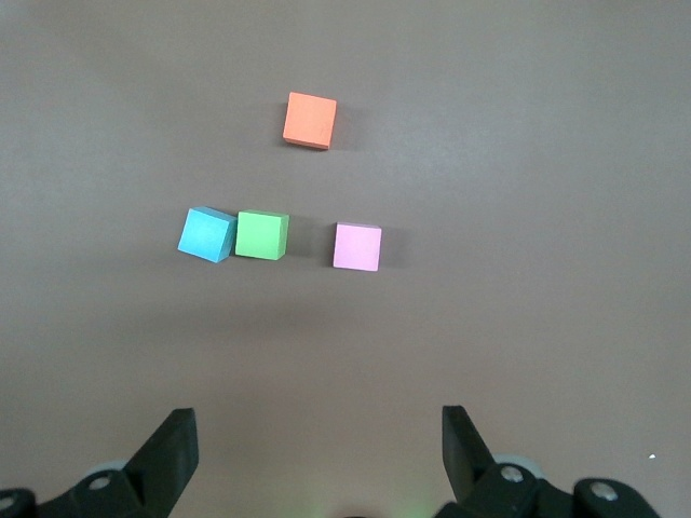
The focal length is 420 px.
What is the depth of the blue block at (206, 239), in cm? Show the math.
Actual size ≈ 7.0 cm
Edges: (200, 257), (216, 210)
Size in pixels = √((216 − 200)² + (257 − 210)²) = 50 px
Distance = focal length × actual size ÷ size in pixels = 420 × 7.0 ÷ 50 = 58.8 cm
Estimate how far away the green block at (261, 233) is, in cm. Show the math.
Actual size ≈ 6.2 cm
Edges: (259, 257), (264, 212)
Size in pixels = √((264 − 259)² + (257 − 212)²) = 45 px
Distance = focal length × actual size ÷ size in pixels = 420 × 6.2 ÷ 45 = 57.9 cm
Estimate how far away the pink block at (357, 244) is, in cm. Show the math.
Actual size ≈ 6.3 cm
Edges: (355, 269), (359, 224)
Size in pixels = √((359 − 355)² + (269 − 224)²) = 45 px
Distance = focal length × actual size ÷ size in pixels = 420 × 6.3 ÷ 45 = 58.8 cm
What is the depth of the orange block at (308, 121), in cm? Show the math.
Actual size ≈ 6.4 cm
Edges: (305, 145), (313, 96)
Size in pixels = √((313 − 305)² + (145 − 96)²) = 50 px
Distance = focal length × actual size ÷ size in pixels = 420 × 6.4 ÷ 50 = 53.8 cm
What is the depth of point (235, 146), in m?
0.615
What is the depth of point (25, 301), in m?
0.655
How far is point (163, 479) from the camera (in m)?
0.121
